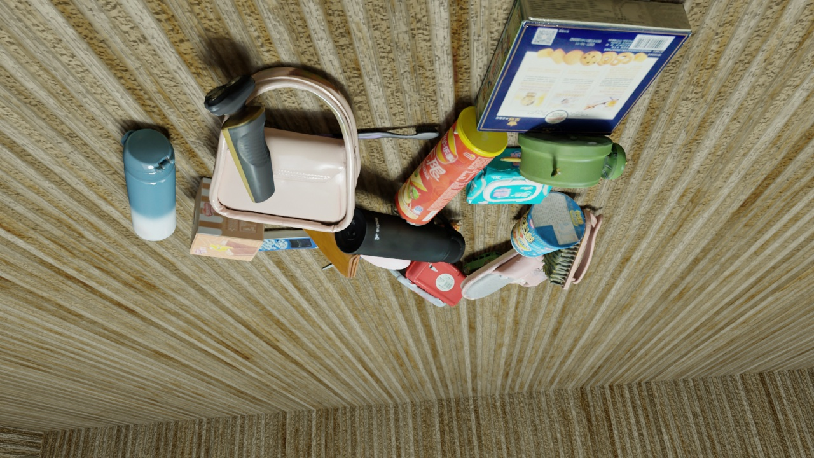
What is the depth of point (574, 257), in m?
1.006
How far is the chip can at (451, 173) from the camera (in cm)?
81.0
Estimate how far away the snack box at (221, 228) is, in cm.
87.8
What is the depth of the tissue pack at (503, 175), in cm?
85.8
